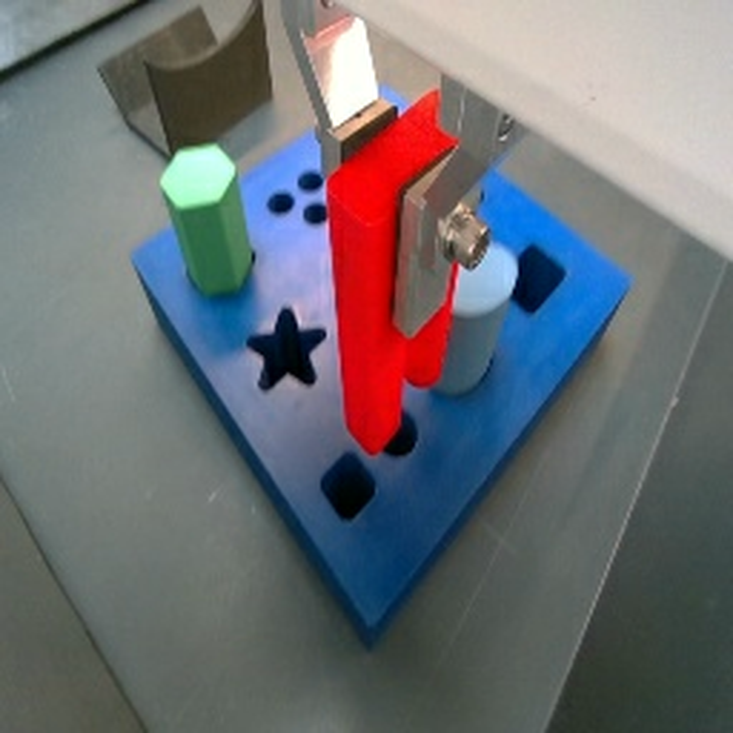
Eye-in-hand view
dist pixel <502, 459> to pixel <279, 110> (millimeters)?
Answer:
347 mm.
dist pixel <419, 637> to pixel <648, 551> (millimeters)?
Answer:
126 mm.
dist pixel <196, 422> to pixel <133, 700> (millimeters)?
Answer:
121 mm.
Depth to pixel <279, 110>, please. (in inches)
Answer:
18 in.
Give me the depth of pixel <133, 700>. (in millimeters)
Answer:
223 mm.
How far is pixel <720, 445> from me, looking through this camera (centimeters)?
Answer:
24 cm.
